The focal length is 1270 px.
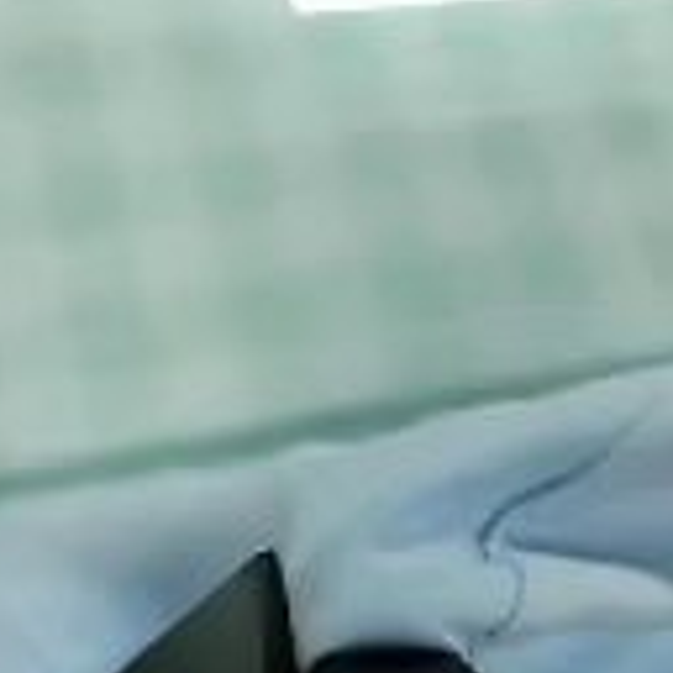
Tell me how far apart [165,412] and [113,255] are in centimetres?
8.4

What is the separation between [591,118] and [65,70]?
286 mm

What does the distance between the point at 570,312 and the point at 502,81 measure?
140 mm

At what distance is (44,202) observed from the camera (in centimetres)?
61.7

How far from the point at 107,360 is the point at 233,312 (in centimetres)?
6.6

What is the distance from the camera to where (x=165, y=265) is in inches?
24.31

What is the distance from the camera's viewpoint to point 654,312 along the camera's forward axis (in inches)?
26.32

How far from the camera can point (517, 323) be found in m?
0.65

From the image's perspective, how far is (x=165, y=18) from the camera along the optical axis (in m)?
0.68

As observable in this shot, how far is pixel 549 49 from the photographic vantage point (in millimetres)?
721

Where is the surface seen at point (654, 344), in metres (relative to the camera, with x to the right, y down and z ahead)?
(0.166, 0.004, 0.661)

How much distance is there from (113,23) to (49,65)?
4.3cm

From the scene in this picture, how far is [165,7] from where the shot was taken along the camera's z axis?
0.68 metres

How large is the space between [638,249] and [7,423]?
0.34m

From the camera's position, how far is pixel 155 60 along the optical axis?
2.174 ft

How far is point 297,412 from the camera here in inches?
23.68

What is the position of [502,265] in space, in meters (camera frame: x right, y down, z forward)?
(0.086, -0.037, 0.660)

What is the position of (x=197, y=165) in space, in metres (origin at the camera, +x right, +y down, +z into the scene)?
(-0.070, -0.086, 0.643)
